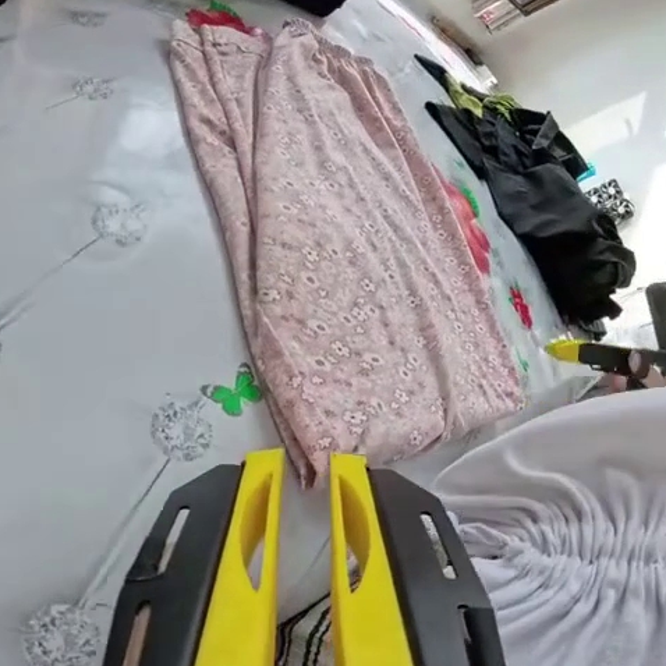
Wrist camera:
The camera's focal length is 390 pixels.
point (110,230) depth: 252mm
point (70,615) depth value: 131mm
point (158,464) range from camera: 200mm
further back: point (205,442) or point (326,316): point (326,316)
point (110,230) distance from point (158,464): 167mm
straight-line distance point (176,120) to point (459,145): 673mm
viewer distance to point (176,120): 340mm
